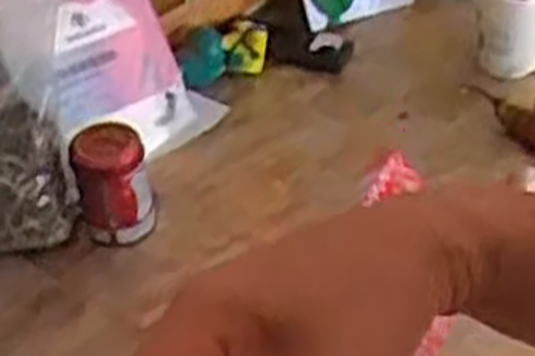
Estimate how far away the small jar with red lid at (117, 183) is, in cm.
81.7
